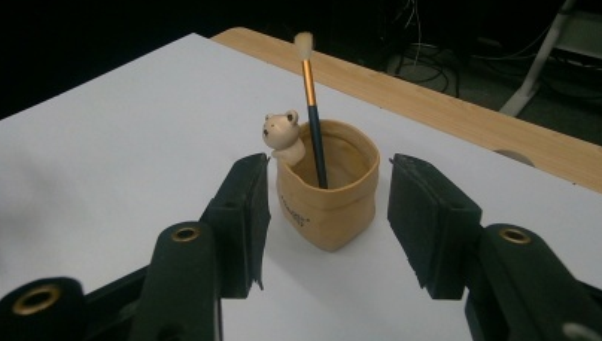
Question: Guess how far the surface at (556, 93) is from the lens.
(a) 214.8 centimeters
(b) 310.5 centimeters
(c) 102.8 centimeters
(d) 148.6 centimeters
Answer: d

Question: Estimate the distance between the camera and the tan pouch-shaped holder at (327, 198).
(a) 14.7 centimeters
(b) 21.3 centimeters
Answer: b

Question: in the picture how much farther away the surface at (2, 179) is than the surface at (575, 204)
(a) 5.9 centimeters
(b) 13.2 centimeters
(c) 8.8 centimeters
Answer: c

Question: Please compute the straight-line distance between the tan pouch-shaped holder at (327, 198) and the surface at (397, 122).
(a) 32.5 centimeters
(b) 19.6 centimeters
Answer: b

